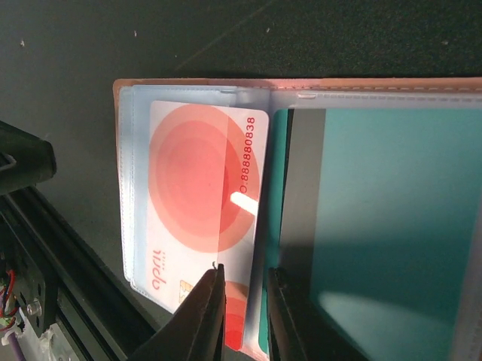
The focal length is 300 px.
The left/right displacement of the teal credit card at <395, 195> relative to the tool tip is 35 mm right.
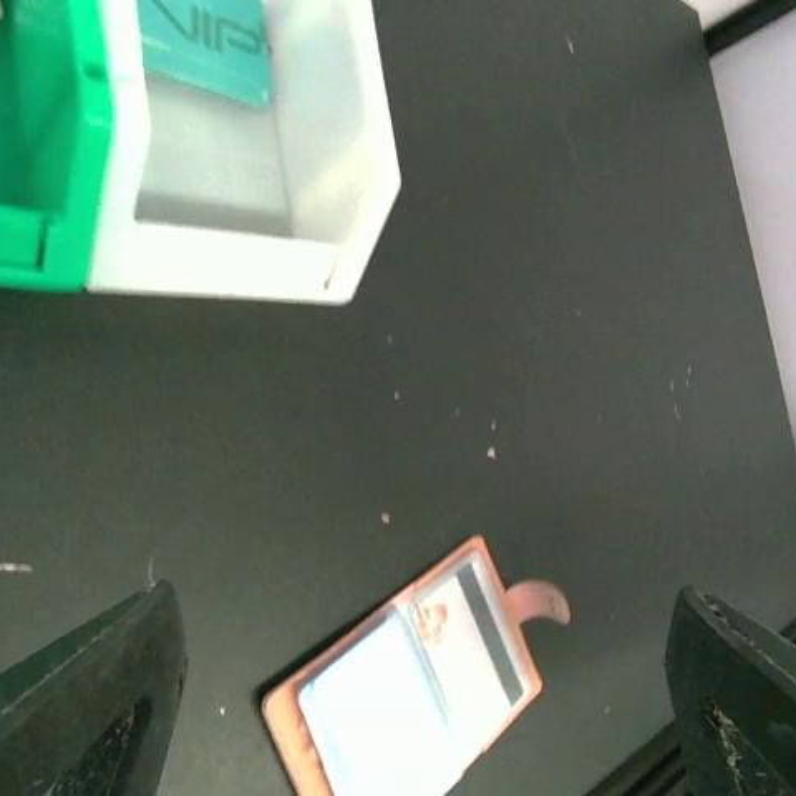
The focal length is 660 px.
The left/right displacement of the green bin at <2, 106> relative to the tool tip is 170 mm left.
